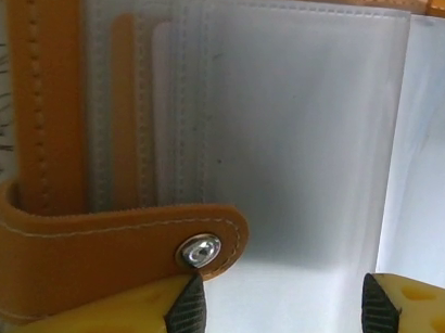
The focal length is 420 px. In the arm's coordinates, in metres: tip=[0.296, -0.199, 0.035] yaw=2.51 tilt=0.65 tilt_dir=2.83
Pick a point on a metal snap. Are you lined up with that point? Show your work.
Metal snap: pixel (201, 252)
Going straight down, the gripper lands at: (258, 272)
Offset right in the picture ≈ -0.017 m
Offset up in the picture ≈ 0.013 m
Picture right, in the arm's axes = (cos(yaw), sin(yaw)) = (cos(2.51), sin(2.51)) = (-0.807, 0.590)
Picture up, in the arm's axes = (-sin(yaw), cos(yaw)) = (-0.590, -0.807)
Move = offset right × picture right + offset up × picture up = -0.017 × (-0.807, 0.590) + 0.013 × (-0.590, -0.807) = (0.006, -0.021) m
New position = tip + move = (0.296, -0.199) + (0.006, -0.021) = (0.302, -0.220) m
Distance to move = √(0.006² + (-0.021)²) = 0.022 m
Lined up (within 0.02 m)? 0.022 ≥ 0.02, so no
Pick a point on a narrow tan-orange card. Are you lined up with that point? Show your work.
Narrow tan-orange card: pixel (123, 112)
Going straight down, the gripper lands at: (258, 272)
Offset right in the picture ≈ -0.028 m
Offset up in the picture ≈ 0.043 m
Picture right, in the arm's axes = (cos(yaw), sin(yaw)) = (cos(2.51), sin(2.51)) = (-0.807, 0.590)
Picture up, in the arm's axes = (-sin(yaw), cos(yaw)) = (-0.590, -0.807)
Move = offset right × picture right + offset up × picture up = -0.028 × (-0.807, 0.590) + 0.043 × (-0.590, -0.807) = (-0.003, -0.051) m
New position = tip + move = (0.296, -0.199) + (-0.003, -0.051) = (0.293, -0.250) m
Distance to move = √((-0.003)² + (-0.051)²) = 0.051 m
Lined up (within 0.02 m)? 0.051 ≥ 0.02, so no
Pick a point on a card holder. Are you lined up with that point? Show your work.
Card holder: pixel (54, 73)
Going straight down, the gripper lands at: (258, 272)
Offset right in the picture ≈ -0.037 m
Offset up in the picture ≈ 0.051 m
Picture right, in the arm's axes = (cos(yaw), sin(yaw)) = (cos(2.51), sin(2.51)) = (-0.807, 0.590)
Picture up, in the arm's axes = (-sin(yaw), cos(yaw)) = (-0.590, -0.807)
Move = offset right × picture right + offset up × picture up = -0.037 × (-0.807, 0.590) + 0.051 × (-0.590, -0.807) = (0.000, -0.063) m
New position = tip + move = (0.296, -0.199) + (0.000, -0.063) = (0.296, -0.262) m
Distance to move = √(0.000² + (-0.063)²) = 0.063 m
Lined up (within 0.02 m)? 0.063 ≥ 0.02, so no
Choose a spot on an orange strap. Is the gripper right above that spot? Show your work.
Orange strap: pixel (88, 258)
Going straight down, the gripper lands at: (258, 272)
Offset right in the picture ≈ -0.037 m
Offset up in the picture ≈ 0.019 m
Picture right, in the arm's axes = (cos(yaw), sin(yaw)) = (cos(2.51), sin(2.51)) = (-0.807, 0.590)
Picture up, in the arm's axes = (-sin(yaw), cos(yaw)) = (-0.590, -0.807)
Move = offset right × picture right + offset up × picture up = -0.037 × (-0.807, 0.590) + 0.019 × (-0.590, -0.807) = (0.019, -0.037) m
New position = tip + move = (0.296, -0.199) + (0.019, -0.037) = (0.315, -0.236) m
Distance to move = √(0.019² + (-0.037)²) = 0.042 m
Lined up (within 0.02 m)? 0.042 ≥ 0.02, so no
